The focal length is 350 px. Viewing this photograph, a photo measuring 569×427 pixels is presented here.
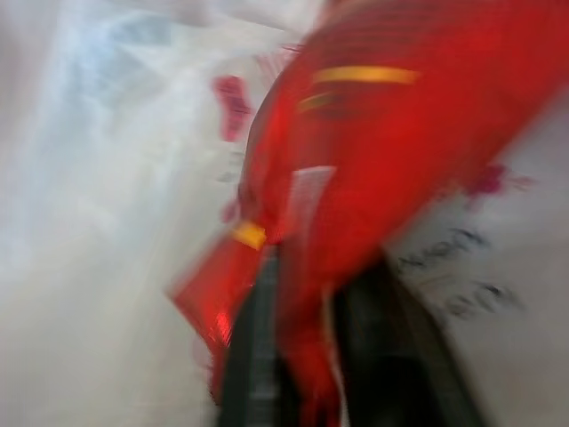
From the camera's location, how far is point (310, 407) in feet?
0.207

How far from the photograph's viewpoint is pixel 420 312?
64mm

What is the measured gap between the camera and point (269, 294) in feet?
0.219

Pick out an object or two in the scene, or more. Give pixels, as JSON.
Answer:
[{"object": "glossy red packet", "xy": [356, 159]}]

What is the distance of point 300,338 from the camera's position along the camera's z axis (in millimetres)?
63

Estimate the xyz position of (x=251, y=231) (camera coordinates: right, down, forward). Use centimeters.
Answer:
(-0.8, 0.6, 10.5)

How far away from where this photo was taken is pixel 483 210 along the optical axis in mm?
96

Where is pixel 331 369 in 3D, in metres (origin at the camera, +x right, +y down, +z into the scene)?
(0.010, 0.030, 0.066)

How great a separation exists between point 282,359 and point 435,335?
0.028 meters

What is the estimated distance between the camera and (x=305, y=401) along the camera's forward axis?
0.063 meters

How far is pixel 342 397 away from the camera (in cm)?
6.5

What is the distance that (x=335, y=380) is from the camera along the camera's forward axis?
0.066 metres
